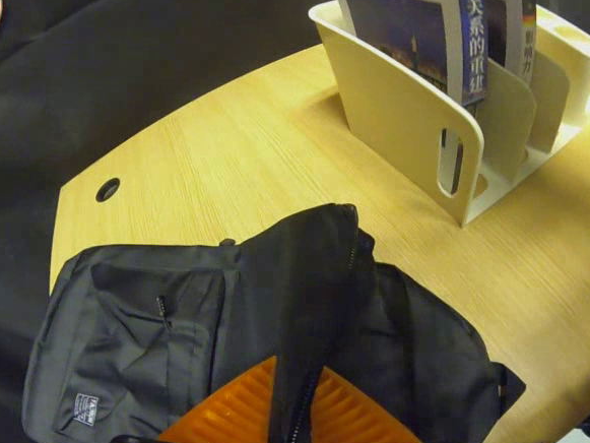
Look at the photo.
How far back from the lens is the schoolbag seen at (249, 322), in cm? 26.7 cm
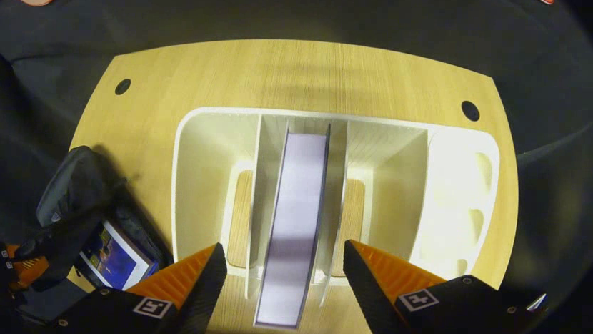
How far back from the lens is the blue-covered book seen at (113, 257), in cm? 29.9 cm
